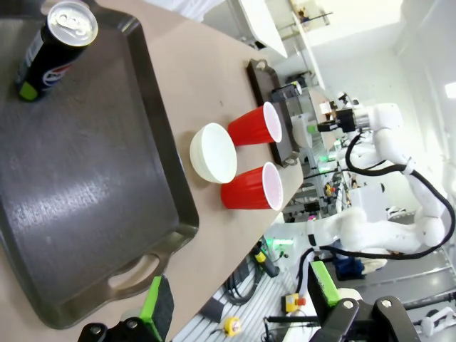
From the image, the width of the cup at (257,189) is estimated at 7.7 centimeters.
